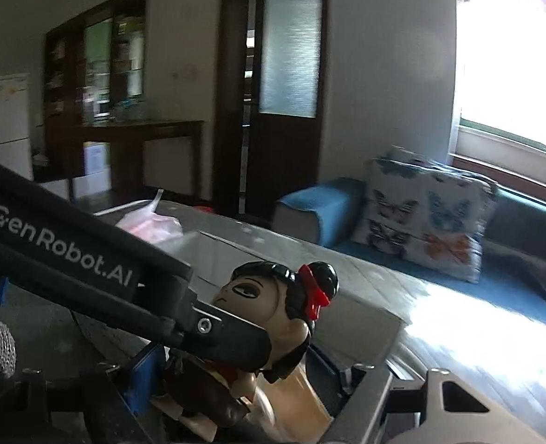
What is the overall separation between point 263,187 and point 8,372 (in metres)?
2.531

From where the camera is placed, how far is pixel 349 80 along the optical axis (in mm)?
1861

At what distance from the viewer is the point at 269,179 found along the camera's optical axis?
2548 millimetres

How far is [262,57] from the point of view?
7.953 feet

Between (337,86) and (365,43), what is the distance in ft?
1.039

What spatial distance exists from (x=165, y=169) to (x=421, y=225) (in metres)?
2.044

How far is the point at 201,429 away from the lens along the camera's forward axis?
127mm

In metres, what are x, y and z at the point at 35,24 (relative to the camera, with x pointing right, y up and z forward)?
(-2.843, 2.665, 3.089)

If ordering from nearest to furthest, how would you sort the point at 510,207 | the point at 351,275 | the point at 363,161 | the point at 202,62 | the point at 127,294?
the point at 127,294
the point at 351,275
the point at 510,207
the point at 363,161
the point at 202,62

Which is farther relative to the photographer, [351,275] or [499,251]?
[499,251]

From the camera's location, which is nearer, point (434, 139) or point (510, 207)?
point (510, 207)

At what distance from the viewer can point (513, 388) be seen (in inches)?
11.38

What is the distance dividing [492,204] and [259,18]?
2035mm

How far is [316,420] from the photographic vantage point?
208mm

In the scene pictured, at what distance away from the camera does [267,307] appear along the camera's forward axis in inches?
5.65

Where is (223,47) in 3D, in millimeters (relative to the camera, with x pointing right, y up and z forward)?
(-311, 1233, 2194)

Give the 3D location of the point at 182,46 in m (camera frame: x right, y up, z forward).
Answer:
(-0.641, 1.358, 2.339)

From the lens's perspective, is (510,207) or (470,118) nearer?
(510,207)

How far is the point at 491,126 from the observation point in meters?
2.048

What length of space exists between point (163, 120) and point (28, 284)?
2.612m

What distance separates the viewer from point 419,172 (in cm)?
147.0

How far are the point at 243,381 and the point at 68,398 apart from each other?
0.078m

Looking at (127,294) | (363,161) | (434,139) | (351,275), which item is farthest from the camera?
(363,161)
